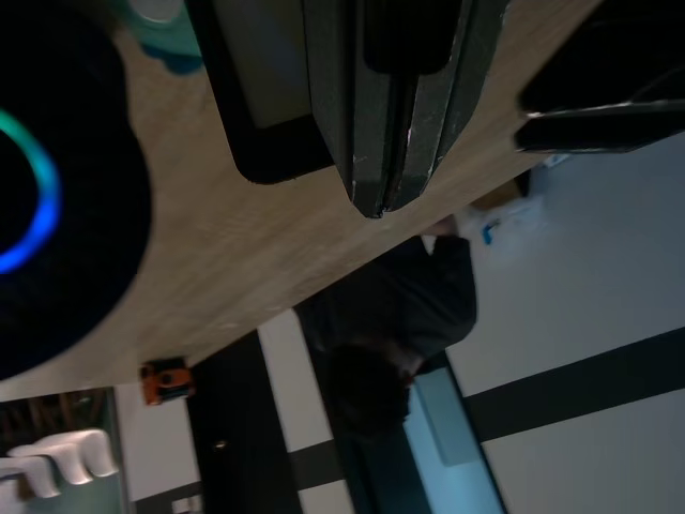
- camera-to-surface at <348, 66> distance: 6.4 cm
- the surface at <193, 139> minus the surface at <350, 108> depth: 26.4 cm
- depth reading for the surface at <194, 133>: 32.8 cm
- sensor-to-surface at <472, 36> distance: 6.3 cm
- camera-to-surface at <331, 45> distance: 6.3 cm
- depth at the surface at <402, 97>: 6.8 cm
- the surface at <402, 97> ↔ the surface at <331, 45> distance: 1.4 cm
